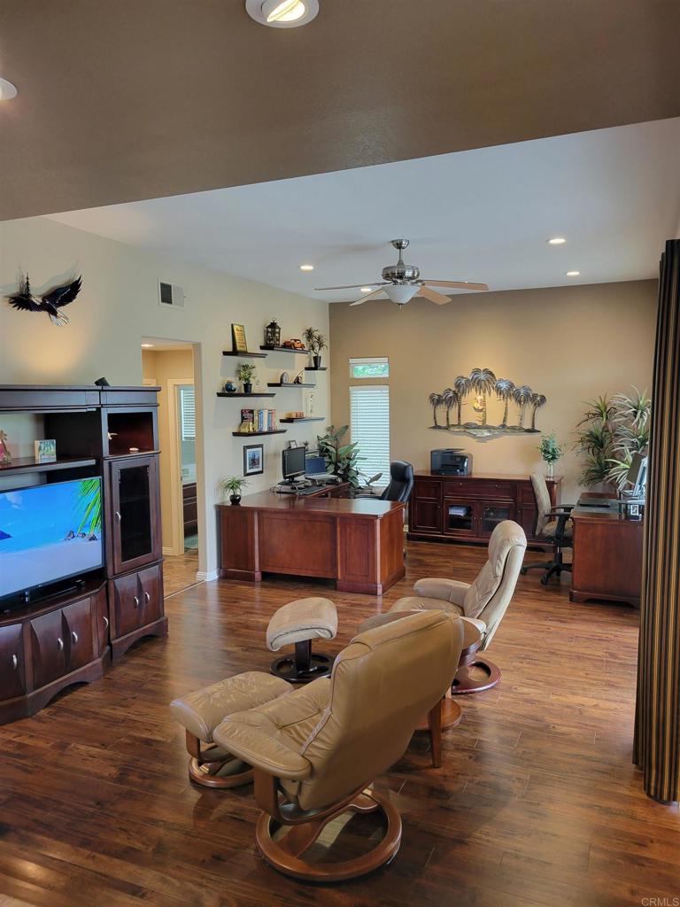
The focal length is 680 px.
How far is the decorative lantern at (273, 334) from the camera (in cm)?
778.2
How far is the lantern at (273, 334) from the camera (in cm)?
778.2
